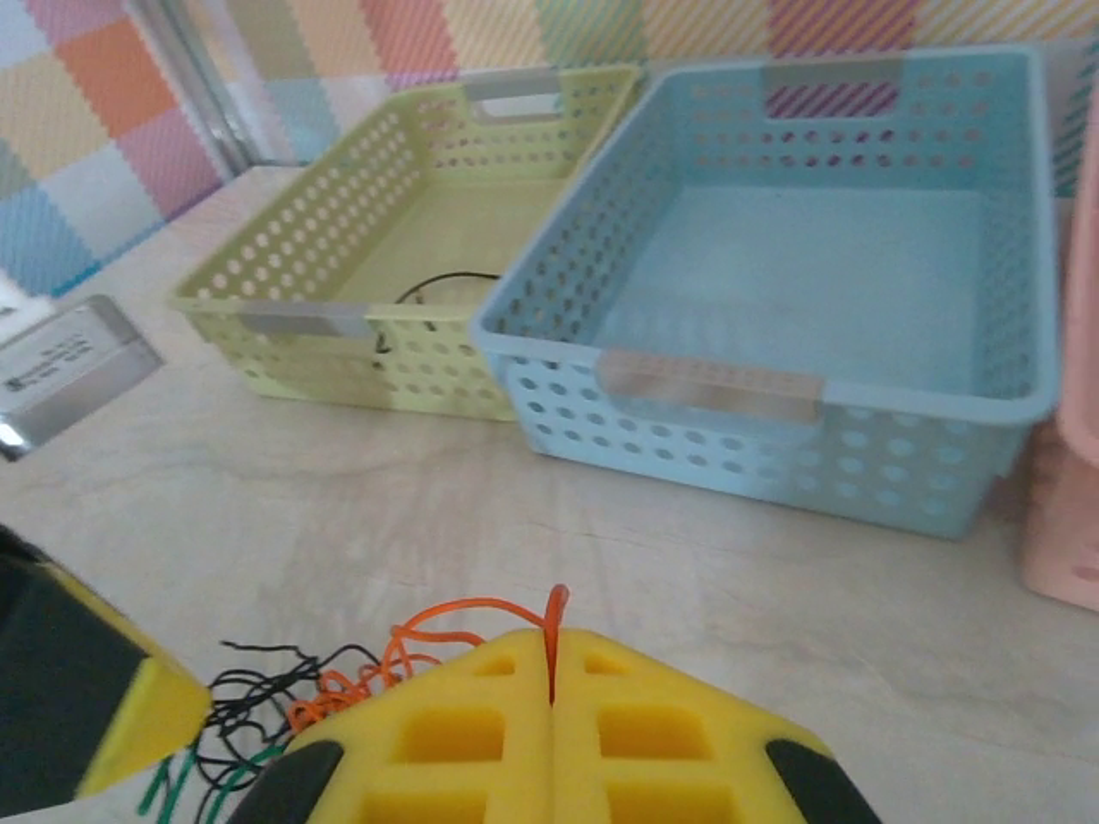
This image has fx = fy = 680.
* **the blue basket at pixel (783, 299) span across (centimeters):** 21.2
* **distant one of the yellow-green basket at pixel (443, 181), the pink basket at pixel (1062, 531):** yellow-green basket
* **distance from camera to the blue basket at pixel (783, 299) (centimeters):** 37.9
